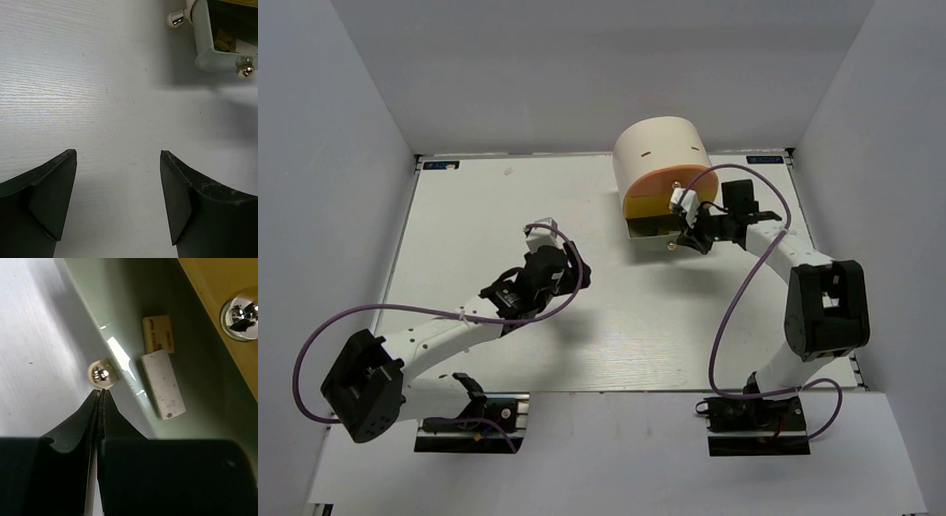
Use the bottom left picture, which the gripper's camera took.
Side to side, the width of the tan eraser at column 158, row 334 is about 0.024 m.
The open bottom drawer at column 98, row 276 and the grey eraser at column 162, row 385 are 0.097 m apart.
The range from the camera to the grey eraser at column 162, row 385 is 0.195 m.
The distance between the lens and the tan eraser at column 158, row 334 is 0.204 m.
